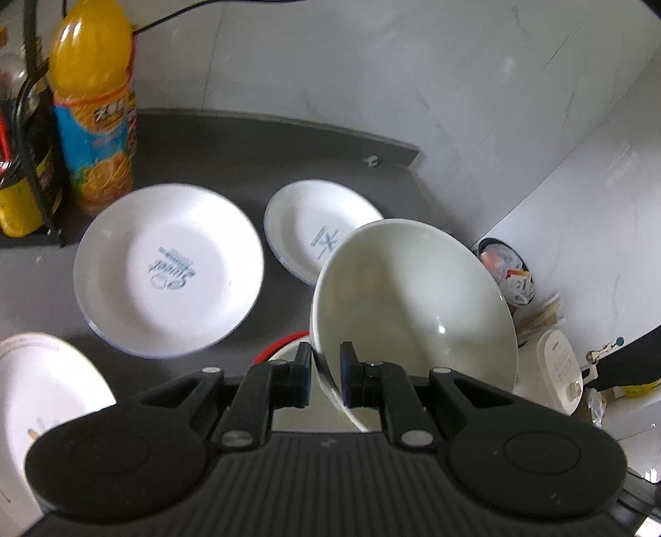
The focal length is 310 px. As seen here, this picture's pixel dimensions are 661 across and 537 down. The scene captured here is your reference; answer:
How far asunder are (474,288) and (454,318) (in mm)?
27

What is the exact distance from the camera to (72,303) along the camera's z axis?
0.813 ft

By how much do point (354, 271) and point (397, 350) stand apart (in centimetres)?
6.8

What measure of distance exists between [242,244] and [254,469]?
307 mm

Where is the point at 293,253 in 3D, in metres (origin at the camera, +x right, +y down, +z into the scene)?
(-0.041, -0.030, 0.380)

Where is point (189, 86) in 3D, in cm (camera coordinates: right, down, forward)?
(-20.2, -28.0, 35.6)

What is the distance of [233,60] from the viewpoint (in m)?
0.342

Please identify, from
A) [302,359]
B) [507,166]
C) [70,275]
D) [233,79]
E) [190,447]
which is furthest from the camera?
[507,166]

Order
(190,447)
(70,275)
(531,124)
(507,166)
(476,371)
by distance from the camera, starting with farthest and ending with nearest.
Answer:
(507,166)
(531,124)
(70,275)
(476,371)
(190,447)

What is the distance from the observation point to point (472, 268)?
0.210 metres

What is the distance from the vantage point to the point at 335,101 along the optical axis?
17.80 inches

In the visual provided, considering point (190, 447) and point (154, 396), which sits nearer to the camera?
point (190, 447)

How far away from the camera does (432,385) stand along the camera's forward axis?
3.62 inches

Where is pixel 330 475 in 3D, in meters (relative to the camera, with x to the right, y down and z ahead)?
(0.001, 0.037, 0.049)

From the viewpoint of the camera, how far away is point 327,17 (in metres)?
0.312

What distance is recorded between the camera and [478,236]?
1.047 meters

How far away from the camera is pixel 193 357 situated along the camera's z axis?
28.1 centimetres

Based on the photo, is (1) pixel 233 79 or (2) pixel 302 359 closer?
(2) pixel 302 359

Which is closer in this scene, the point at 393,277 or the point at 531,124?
the point at 393,277

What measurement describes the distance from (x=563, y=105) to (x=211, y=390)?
0.883 metres

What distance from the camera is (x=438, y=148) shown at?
23.76 inches

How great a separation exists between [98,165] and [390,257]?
301 mm

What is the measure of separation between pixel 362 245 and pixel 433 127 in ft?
1.604
